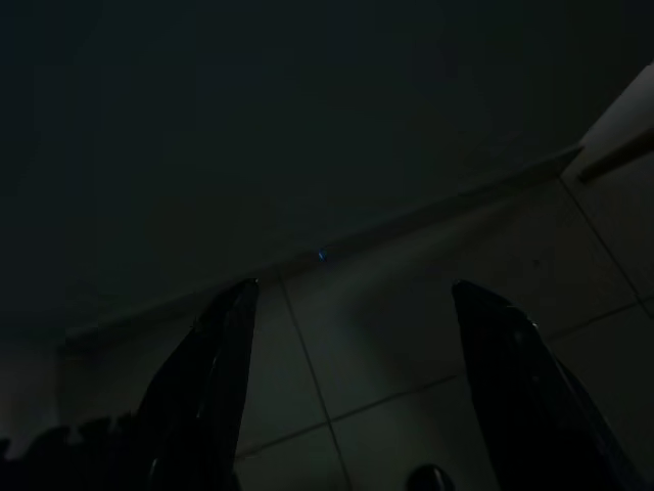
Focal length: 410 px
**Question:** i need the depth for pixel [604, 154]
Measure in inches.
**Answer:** 31.6 inches

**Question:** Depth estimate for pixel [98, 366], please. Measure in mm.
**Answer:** 799 millimetres

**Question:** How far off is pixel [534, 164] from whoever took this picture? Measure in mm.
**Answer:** 767 millimetres

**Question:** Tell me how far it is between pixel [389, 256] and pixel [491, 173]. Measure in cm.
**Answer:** 24.0 centimetres

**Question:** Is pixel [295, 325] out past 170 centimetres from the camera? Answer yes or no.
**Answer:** No

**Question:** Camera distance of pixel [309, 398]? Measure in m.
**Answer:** 0.713 metres

